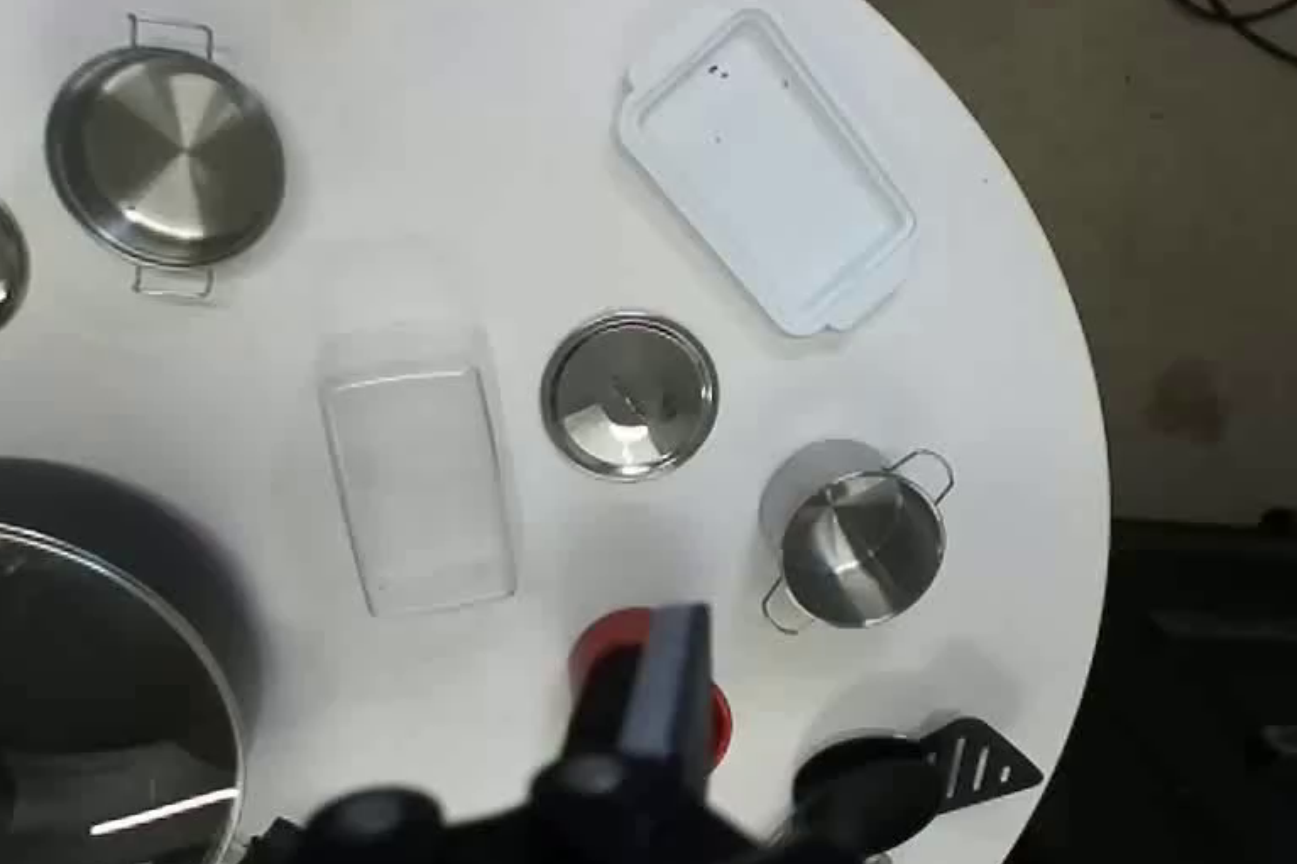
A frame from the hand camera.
Prompt: in the image, relative to the smaller steel lid, is the taller steel pot near [863, 550] left or right?
Response: right

Prompt: is the smaller steel lid narrow enough for a gripper opening of 0.04 m?
Response: No

Prompt: Regarding the picture, is the taller steel pot near [863, 550] down or up from the smaller steel lid?
Response: down

